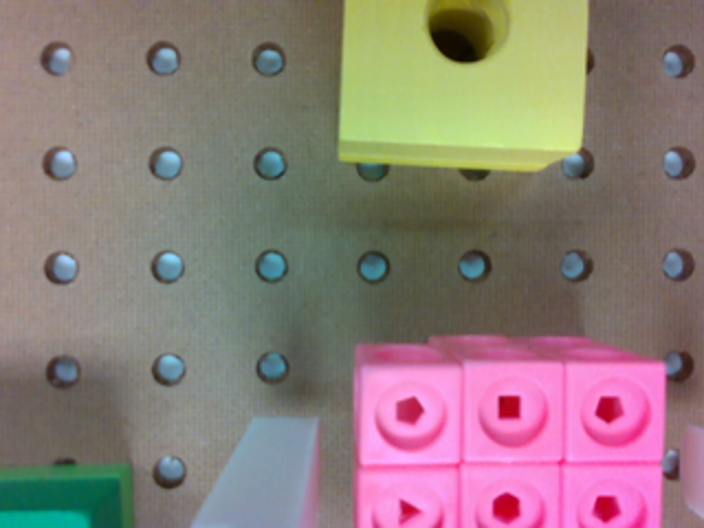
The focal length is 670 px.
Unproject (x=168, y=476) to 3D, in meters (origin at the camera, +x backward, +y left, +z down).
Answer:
(-0.168, 0.046, 0.053)

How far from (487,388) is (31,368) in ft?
0.362

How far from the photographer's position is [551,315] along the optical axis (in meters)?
0.169

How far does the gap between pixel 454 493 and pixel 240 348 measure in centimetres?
6.4

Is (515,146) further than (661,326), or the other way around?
(661,326)

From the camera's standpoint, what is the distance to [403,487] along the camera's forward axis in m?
0.129

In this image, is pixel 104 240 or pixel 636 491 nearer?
pixel 636 491

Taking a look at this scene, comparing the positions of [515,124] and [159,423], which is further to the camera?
[159,423]

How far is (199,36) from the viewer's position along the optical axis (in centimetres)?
16.5

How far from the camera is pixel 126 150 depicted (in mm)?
165

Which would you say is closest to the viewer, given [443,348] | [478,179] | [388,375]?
[388,375]

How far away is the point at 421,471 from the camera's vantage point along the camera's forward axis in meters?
0.128

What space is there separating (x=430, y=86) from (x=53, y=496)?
0.388ft

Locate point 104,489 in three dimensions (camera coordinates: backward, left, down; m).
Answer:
(-0.152, 0.056, 0.051)

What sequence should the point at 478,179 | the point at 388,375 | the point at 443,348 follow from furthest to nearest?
the point at 478,179 > the point at 443,348 > the point at 388,375

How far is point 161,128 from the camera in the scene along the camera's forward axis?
0.165m

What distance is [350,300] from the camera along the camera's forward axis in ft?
0.549

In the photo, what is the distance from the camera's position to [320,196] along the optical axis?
6.56 inches

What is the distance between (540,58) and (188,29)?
0.276ft

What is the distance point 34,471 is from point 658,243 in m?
0.162

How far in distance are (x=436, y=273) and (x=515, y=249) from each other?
0.068ft

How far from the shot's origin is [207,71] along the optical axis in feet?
0.542

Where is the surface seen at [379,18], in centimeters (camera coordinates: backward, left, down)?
(-13.4, -0.5, -4.8)
